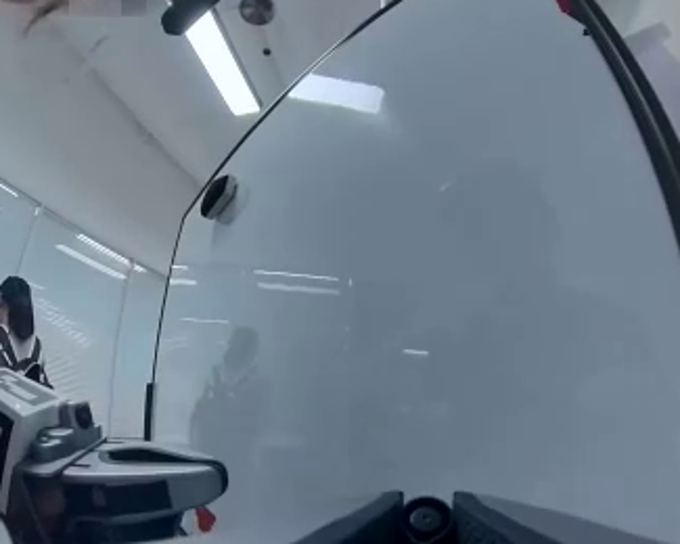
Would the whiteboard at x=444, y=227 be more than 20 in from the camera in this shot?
nope
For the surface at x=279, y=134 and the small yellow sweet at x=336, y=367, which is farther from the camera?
not in this picture
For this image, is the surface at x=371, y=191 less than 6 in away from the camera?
nope
